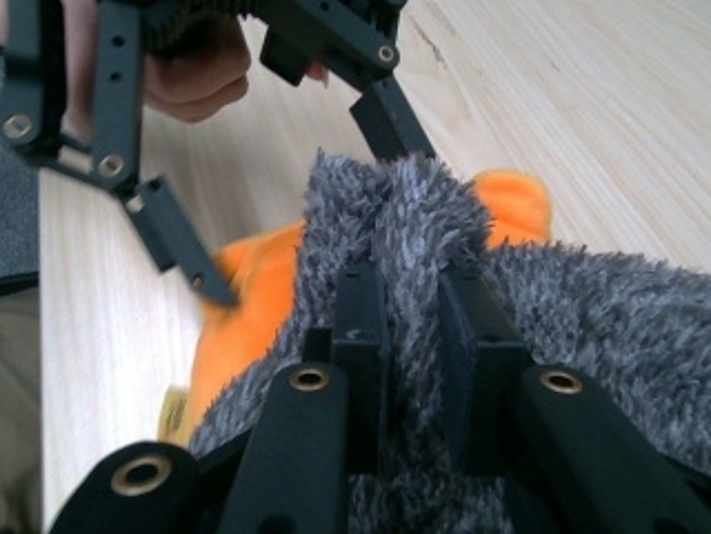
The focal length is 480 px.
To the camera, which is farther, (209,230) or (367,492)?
(209,230)

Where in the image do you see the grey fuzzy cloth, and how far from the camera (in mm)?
(578, 301), 87 mm

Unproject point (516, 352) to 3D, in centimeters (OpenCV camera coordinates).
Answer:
(2.3, 1.2, 6.9)

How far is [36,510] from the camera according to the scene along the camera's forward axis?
0.276 m

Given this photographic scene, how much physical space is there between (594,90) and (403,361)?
33.5cm

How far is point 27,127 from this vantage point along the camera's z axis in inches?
4.85

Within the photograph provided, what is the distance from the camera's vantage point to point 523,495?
64mm

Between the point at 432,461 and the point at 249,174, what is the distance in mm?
222

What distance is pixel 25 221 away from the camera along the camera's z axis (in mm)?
1035

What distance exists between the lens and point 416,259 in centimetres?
9.0

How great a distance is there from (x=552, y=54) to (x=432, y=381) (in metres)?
0.358

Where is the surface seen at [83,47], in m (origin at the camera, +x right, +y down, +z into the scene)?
(-0.075, -0.060, 0.132)

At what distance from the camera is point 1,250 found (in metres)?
0.990

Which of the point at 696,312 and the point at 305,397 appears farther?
the point at 696,312

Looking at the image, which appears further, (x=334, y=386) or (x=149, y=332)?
(x=149, y=332)

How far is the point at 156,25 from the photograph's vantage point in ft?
0.464

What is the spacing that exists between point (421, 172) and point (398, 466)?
0.198 ft

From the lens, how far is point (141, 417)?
0.645ft
